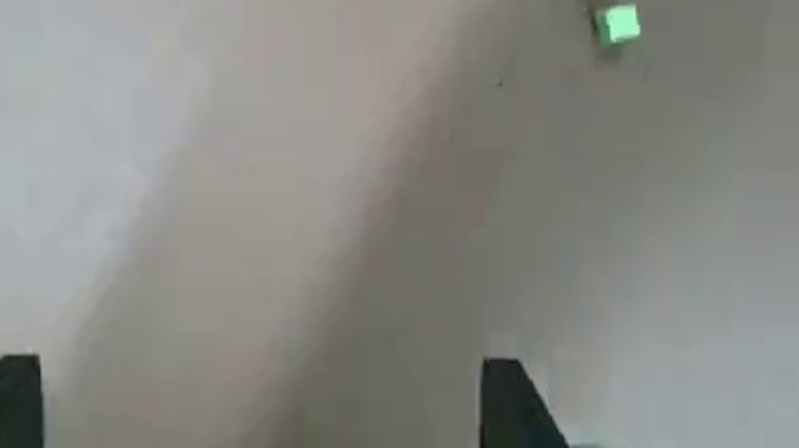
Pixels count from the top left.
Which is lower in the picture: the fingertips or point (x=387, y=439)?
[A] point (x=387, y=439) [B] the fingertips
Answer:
[A]
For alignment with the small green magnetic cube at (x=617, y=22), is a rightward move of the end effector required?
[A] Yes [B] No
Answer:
[A]
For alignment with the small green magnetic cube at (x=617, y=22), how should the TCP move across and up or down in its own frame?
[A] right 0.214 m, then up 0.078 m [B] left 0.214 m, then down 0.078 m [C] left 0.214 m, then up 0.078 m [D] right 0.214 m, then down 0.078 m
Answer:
[A]
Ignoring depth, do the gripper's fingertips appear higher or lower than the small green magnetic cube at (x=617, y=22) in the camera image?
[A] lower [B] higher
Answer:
[A]
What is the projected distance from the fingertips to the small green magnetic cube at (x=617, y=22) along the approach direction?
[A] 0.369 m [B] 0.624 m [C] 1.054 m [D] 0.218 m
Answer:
[A]
